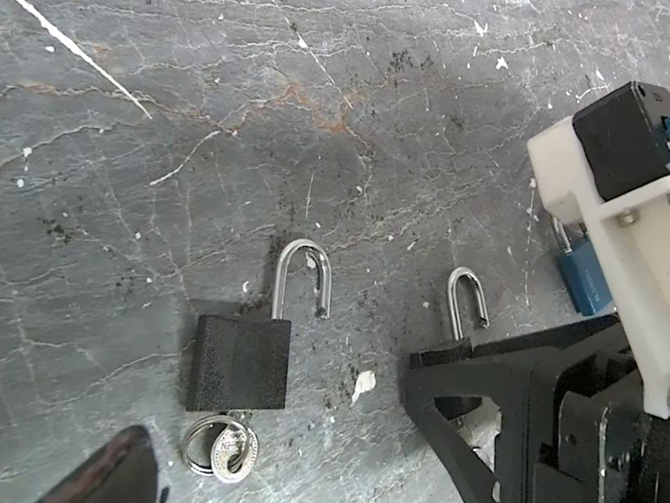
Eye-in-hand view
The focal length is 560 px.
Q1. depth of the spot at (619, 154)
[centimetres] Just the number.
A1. 16.0

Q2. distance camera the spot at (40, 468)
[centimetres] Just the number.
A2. 18.9

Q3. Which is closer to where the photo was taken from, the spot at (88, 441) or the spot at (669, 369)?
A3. spot at (669, 369)

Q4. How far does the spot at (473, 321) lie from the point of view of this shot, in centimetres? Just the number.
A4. 27.8

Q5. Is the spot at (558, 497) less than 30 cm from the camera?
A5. yes

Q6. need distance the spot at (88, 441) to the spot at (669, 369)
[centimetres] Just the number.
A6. 17.4

